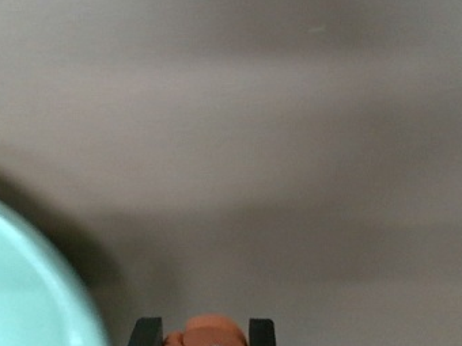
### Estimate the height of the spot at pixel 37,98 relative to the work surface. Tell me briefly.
Its height is 0.0 inches.

